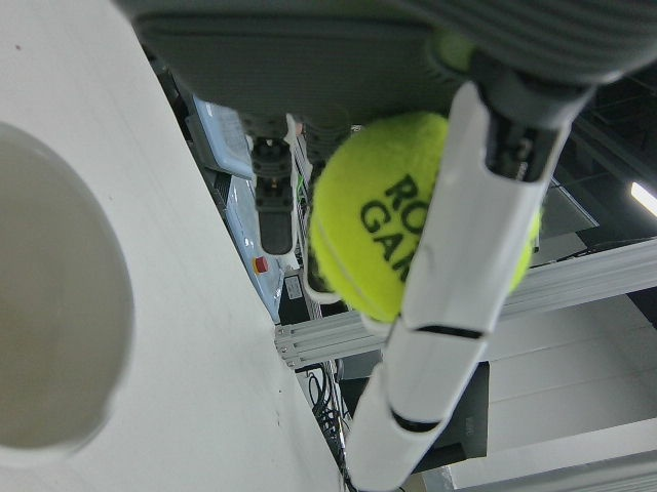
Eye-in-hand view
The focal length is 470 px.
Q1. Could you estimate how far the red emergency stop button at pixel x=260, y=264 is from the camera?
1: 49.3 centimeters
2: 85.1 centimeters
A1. 2

